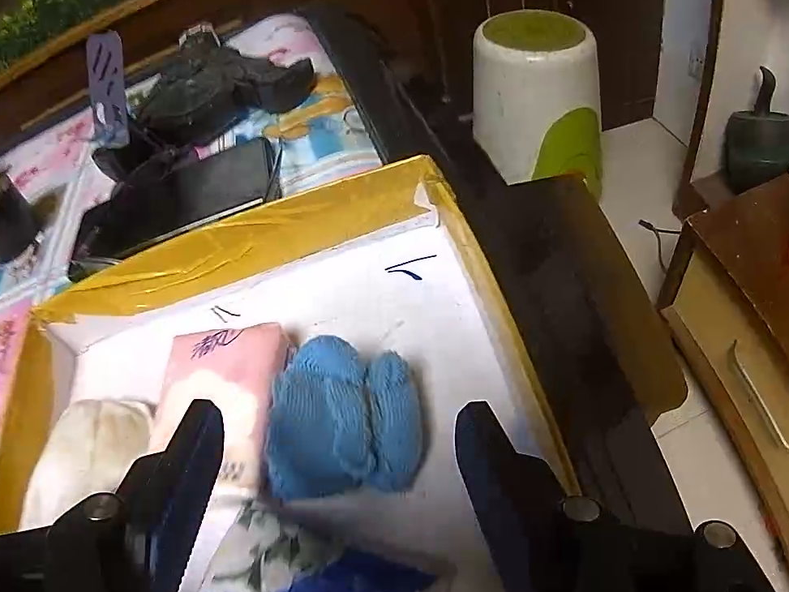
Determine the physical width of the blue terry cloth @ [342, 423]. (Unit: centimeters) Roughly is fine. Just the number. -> 5
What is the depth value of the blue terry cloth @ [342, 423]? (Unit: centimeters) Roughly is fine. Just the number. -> 16
